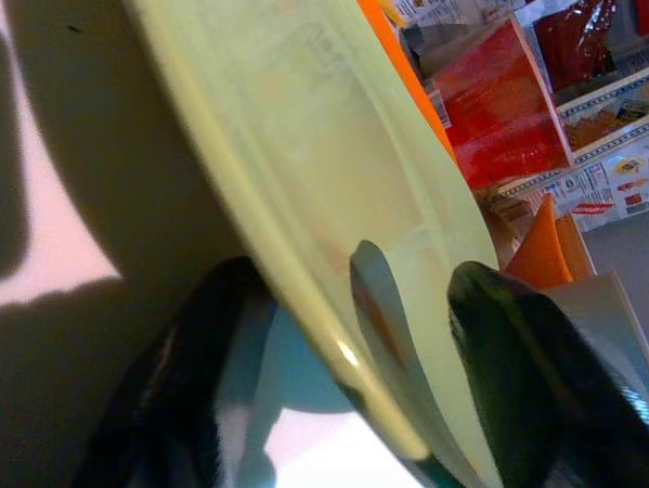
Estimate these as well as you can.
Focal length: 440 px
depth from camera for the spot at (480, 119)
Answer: The camera is 306 mm from the spot at (480, 119).
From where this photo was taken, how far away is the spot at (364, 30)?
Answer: Approximately 216 mm.
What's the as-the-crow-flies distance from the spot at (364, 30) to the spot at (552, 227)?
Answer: Estimated: 215 mm.
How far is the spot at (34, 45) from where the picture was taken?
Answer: About 83 mm.
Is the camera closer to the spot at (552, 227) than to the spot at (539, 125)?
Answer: No.
